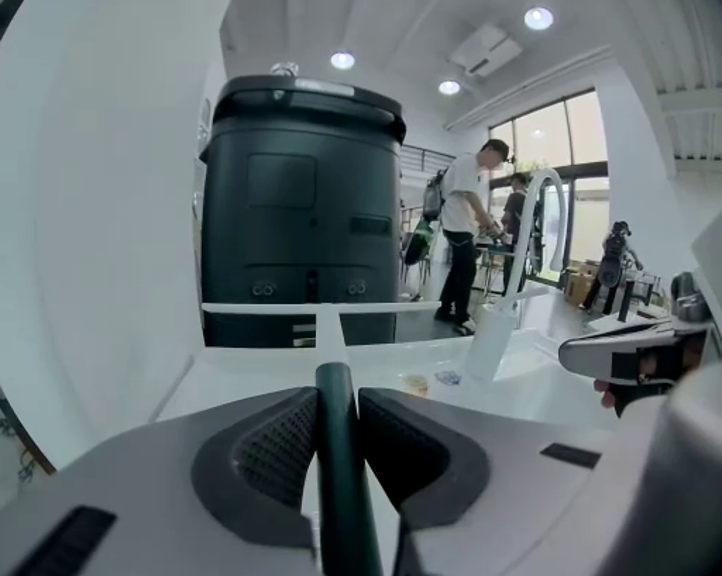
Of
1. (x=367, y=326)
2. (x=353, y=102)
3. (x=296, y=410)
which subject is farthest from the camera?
(x=367, y=326)

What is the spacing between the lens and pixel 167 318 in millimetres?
194

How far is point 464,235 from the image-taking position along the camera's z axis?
1.536 metres

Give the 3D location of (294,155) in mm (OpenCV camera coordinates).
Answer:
(-142, -295, 408)

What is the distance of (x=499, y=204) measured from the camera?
5.218 meters

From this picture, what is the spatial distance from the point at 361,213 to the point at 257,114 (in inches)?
13.31

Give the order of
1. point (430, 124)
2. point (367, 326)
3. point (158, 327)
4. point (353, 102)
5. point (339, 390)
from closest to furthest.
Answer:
1. point (339, 390)
2. point (158, 327)
3. point (353, 102)
4. point (367, 326)
5. point (430, 124)

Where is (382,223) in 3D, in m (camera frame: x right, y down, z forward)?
(0.058, -0.167, 0.537)

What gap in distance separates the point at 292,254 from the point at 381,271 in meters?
0.236

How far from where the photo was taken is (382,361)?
0.325 metres

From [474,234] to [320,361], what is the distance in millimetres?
1752

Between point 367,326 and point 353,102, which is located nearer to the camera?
point 353,102

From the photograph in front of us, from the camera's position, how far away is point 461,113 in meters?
4.900

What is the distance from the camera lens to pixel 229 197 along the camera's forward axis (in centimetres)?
39.4

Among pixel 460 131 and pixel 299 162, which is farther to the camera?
pixel 460 131

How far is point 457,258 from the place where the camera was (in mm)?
1647

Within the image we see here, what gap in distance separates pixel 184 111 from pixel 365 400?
0.375m

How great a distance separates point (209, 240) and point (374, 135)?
47.9 centimetres

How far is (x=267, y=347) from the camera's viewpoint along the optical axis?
492 millimetres

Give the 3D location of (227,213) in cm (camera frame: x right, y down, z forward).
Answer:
(-29.2, -16.8, 40.2)

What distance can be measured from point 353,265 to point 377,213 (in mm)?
146

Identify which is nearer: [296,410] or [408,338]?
[296,410]

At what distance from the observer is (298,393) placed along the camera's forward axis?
0.309ft
